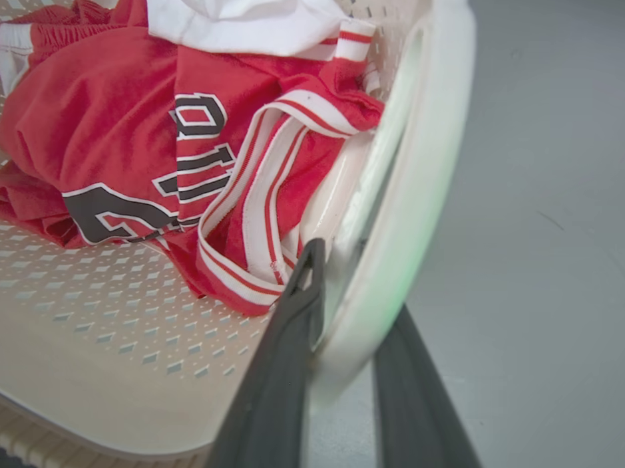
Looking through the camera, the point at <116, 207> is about 21 cm away.
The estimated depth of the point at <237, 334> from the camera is 21 cm.
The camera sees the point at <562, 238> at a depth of 27 cm.
